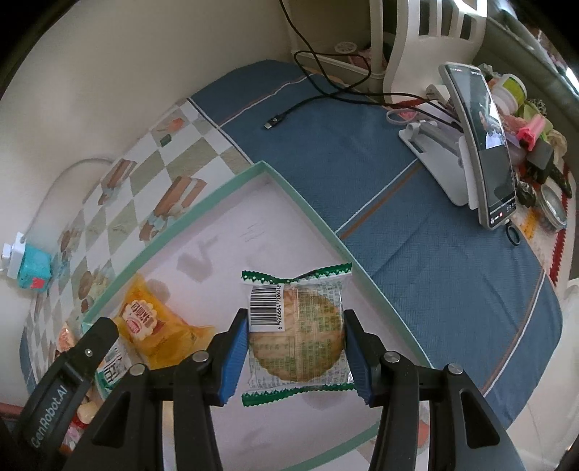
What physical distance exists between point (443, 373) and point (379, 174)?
186 millimetres

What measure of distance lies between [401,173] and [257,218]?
0.489ft

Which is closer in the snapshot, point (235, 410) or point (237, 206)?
point (235, 410)

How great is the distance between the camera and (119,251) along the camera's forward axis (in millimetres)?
222

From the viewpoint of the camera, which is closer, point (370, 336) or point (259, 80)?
point (370, 336)

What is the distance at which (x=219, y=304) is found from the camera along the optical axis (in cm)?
17.9

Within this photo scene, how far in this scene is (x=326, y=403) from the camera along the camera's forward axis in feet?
0.47

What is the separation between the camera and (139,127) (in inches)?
11.56

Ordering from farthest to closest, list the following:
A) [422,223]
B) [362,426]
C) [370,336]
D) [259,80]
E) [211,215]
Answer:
[259,80]
[211,215]
[422,223]
[362,426]
[370,336]

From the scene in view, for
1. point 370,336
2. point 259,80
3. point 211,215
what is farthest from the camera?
point 259,80

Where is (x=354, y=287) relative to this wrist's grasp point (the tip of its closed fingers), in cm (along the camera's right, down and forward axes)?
(4.6, -1.2, 3.5)

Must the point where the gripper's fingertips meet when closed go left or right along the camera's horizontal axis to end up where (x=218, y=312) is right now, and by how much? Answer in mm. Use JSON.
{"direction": "left", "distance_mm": 65}

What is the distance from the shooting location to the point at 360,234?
182mm

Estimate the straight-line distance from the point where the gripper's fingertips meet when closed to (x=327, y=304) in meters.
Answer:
0.03

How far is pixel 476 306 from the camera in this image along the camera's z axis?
5.67 inches

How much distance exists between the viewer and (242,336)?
9.4cm

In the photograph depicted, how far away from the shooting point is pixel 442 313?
5.89 inches

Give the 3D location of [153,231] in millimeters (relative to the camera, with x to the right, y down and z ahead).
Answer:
(-160, -28, 219)

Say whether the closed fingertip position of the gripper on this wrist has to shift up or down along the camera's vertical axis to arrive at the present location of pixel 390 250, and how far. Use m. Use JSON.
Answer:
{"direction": "up", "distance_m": 0.041}

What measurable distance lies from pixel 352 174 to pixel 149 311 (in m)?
0.22

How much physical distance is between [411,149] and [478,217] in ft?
0.34

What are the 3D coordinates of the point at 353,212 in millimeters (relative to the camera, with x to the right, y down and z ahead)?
(53, -38, 189)

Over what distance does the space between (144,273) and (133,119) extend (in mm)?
313

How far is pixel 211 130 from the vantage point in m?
0.25

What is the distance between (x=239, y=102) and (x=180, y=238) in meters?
0.23

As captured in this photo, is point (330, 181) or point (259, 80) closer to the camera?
point (330, 181)

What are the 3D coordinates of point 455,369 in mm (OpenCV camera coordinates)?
(62, 43, 60)
